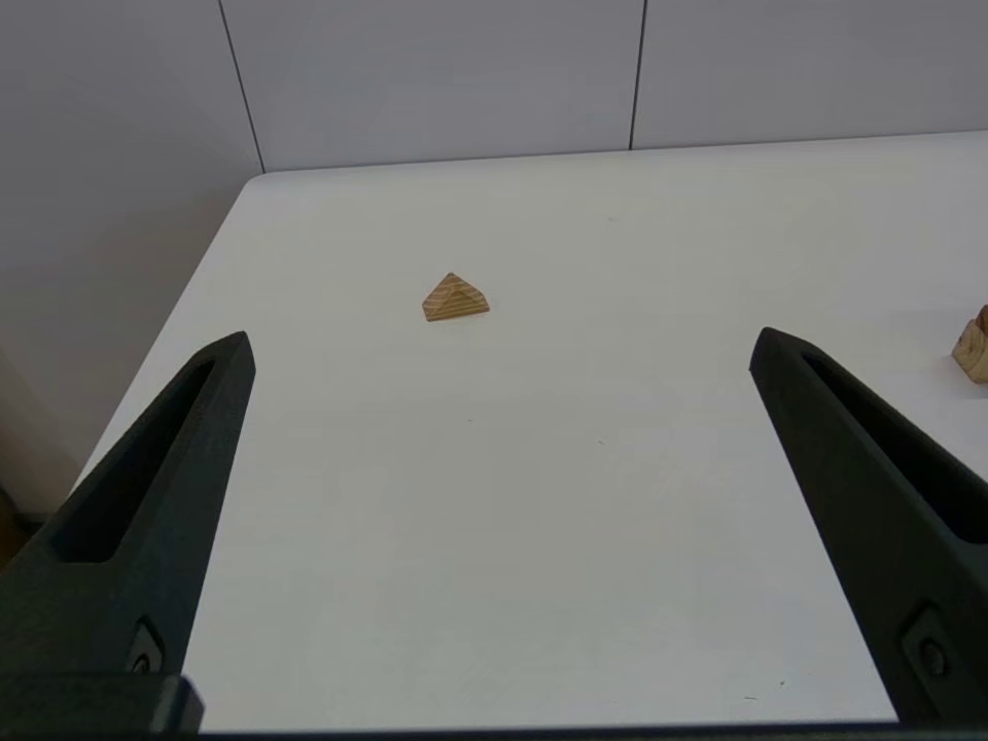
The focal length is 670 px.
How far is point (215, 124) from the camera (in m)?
0.691
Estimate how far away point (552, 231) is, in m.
0.589
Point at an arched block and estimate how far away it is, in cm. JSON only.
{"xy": [985, 360], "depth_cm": 40.3}
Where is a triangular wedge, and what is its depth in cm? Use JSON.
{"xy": [455, 298], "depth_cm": 49.6}
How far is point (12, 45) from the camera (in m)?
0.638
